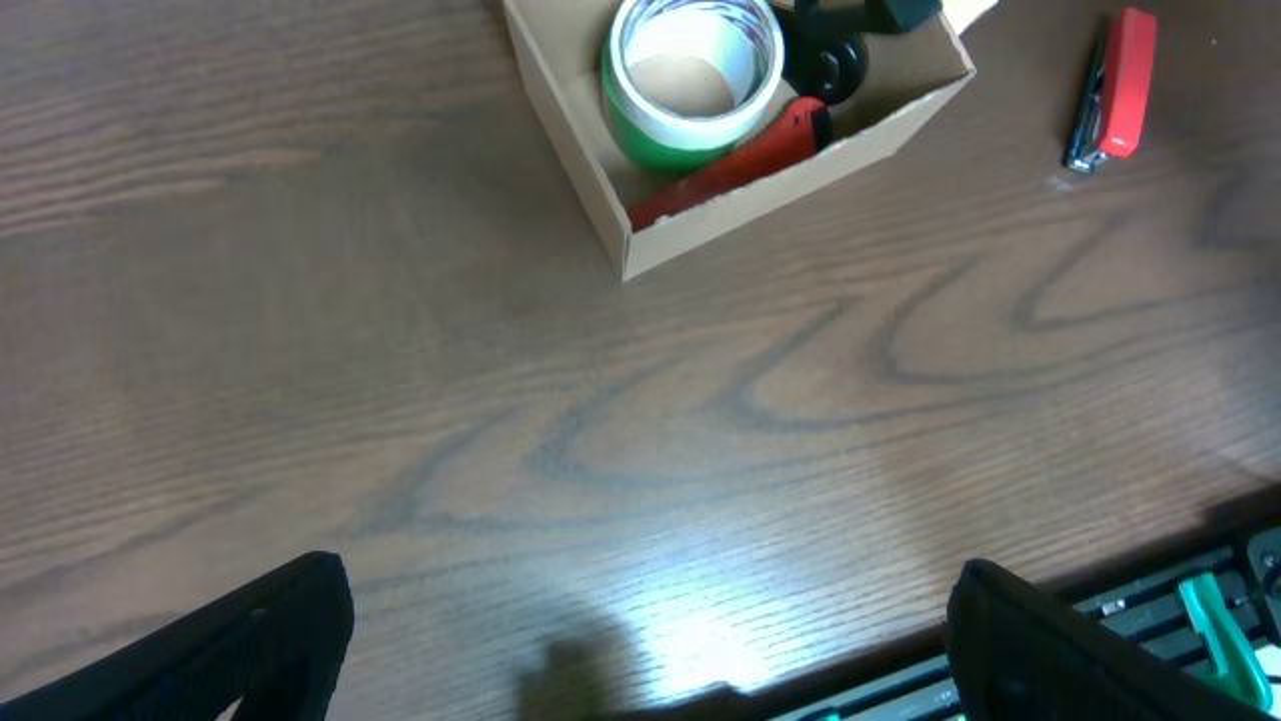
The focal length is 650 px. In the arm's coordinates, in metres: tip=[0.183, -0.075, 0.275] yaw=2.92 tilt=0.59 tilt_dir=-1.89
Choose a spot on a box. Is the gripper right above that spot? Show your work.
Box: at (917, 69)
Spot straight below the gripper: (609, 484)
Offset right in the picture ≈ 0.157 m
Offset up in the picture ≈ 0.221 m
Picture right, in the arm's axes = (cos(yaw), sin(yaw)) = (cos(2.92), sin(2.92)) = (-0.976, 0.220)
Picture up, in the arm's axes = (-sin(yaw), cos(yaw)) = (-0.220, -0.976)
Move = offset right × picture right + offset up × picture up = 0.157 × (-0.976, 0.220) + 0.221 × (-0.220, -0.976) = (-0.202, -0.181) m
Target = tip + move = (0.183, -0.075) + (-0.202, -0.181) = (-0.019, -0.256) m
Length of the move = √((-0.202)² + (-0.181)²) = 0.271 m
Lined up (within 0.02 m)? 0.271 ≥ 0.02, so no
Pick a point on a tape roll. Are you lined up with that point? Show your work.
Tape roll: at (723, 33)
Spot straight below the gripper: (609, 484)
Offset right in the picture ≈ 0.058 m
Offset up in the picture ≈ 0.251 m
Picture right, in the arm's axes = (cos(yaw), sin(yaw)) = (cos(2.92), sin(2.92)) = (-0.976, 0.220)
Picture up, in the arm's axes = (-sin(yaw), cos(yaw)) = (-0.220, -0.976)
Move = offset right × picture right + offset up × picture up = 0.058 × (-0.976, 0.220) + 0.251 × (-0.220, -0.976) = (-0.112, -0.232) m
Target = tip + move = (0.183, -0.075) + (-0.112, -0.232) = (0.071, -0.307) m
Length of the move = √((-0.112)² + (-0.232)²) = 0.258 m
Lined up (within 0.02 m)? 0.258 ≥ 0.02, so no
